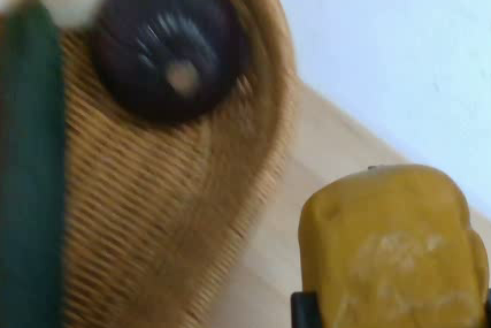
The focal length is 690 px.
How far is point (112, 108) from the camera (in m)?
0.406
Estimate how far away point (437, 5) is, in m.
0.479
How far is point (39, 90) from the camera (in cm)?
35.6
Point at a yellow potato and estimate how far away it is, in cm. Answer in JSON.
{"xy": [398, 307], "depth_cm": 17.4}
